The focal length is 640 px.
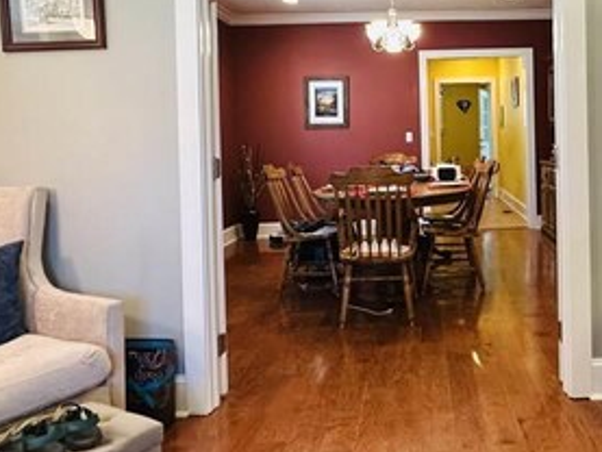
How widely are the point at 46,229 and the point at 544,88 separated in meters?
5.54

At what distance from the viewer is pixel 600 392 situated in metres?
2.56

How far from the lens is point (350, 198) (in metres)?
3.79

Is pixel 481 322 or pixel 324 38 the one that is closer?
pixel 481 322

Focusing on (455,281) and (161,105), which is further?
(455,281)

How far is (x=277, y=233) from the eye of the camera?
730 cm

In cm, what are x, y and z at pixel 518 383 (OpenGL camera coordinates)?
(98, -71, -280)

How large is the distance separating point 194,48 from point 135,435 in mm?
1473

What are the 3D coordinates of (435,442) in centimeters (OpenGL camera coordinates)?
(51, -79, -238)

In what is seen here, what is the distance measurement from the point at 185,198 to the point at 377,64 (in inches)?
183

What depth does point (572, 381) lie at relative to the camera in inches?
102

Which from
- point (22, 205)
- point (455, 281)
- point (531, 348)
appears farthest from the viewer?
point (455, 281)

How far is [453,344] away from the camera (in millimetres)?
3396

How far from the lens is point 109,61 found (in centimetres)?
280

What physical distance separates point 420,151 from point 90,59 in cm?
475

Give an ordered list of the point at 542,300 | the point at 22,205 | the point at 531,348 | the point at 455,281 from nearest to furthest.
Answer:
1. the point at 22,205
2. the point at 531,348
3. the point at 542,300
4. the point at 455,281

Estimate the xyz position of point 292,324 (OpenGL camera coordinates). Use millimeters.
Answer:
(-16, -581, -4023)

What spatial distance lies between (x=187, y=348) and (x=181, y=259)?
366 mm

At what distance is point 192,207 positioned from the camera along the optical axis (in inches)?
110

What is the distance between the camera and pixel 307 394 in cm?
294

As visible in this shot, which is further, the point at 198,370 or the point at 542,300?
the point at 542,300

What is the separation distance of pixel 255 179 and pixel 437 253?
2.47m

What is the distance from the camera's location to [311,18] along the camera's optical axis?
6903mm
